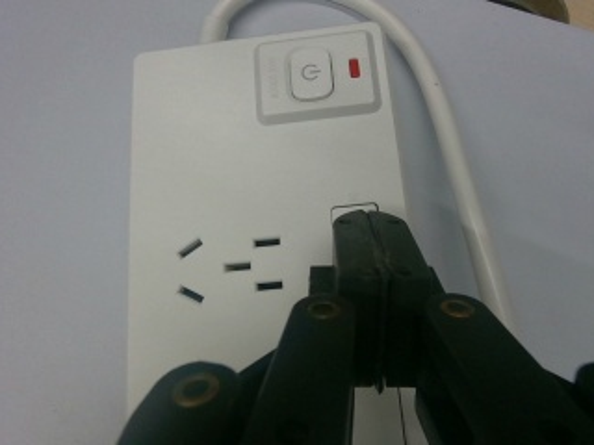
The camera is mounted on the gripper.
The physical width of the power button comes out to 1.3 centimetres.
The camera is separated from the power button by 12.9 centimetres.
